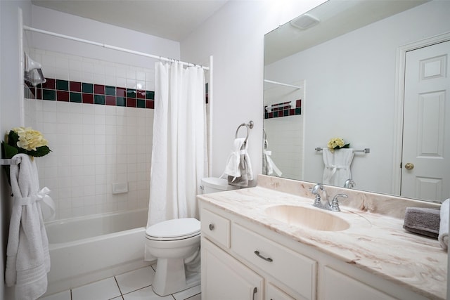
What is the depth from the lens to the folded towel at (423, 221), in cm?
81.7
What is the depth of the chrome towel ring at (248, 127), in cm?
181.5
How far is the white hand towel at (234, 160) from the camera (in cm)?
166.6
